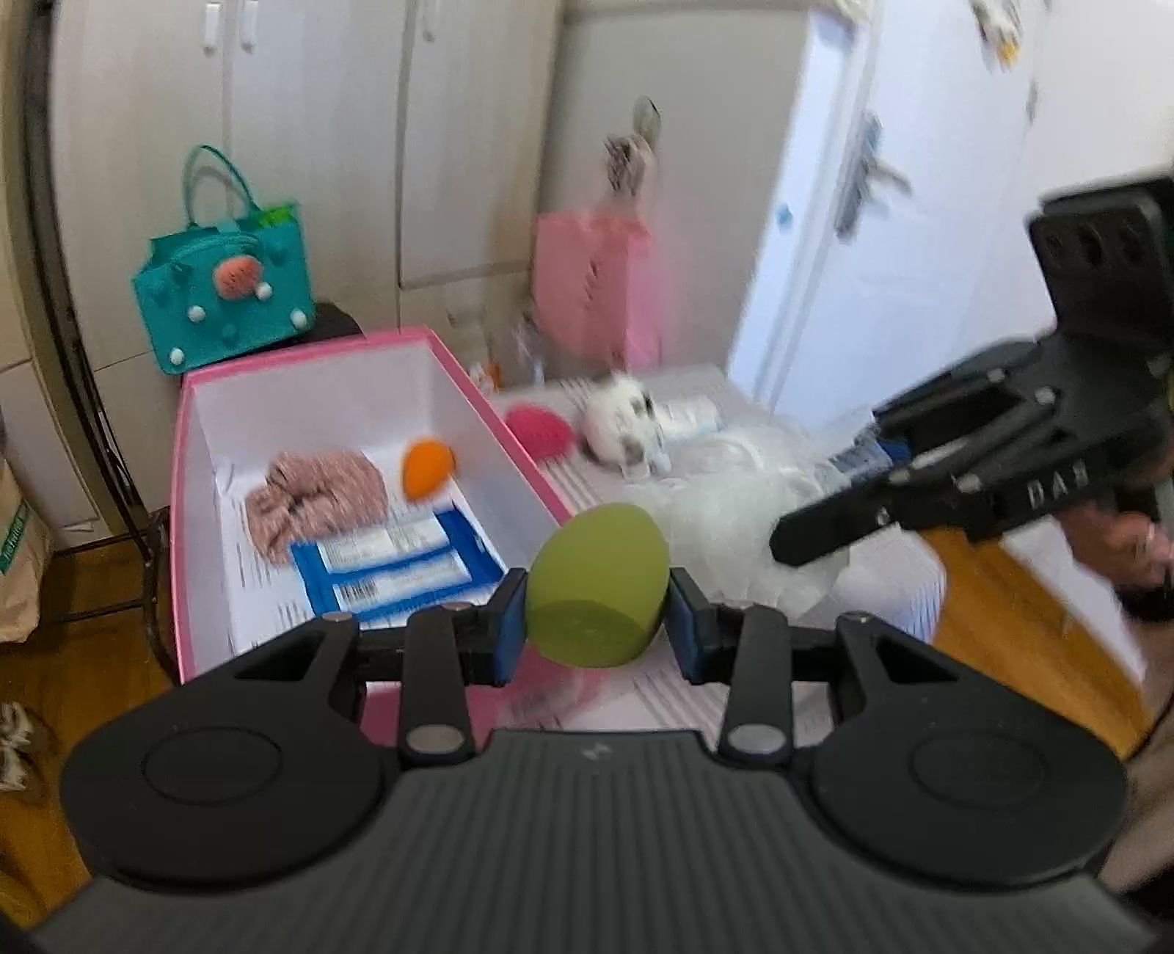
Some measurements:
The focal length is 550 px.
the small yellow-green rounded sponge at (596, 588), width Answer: I'd put it at 35 mm.
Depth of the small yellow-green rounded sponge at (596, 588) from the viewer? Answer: Somewhere near 130 mm.
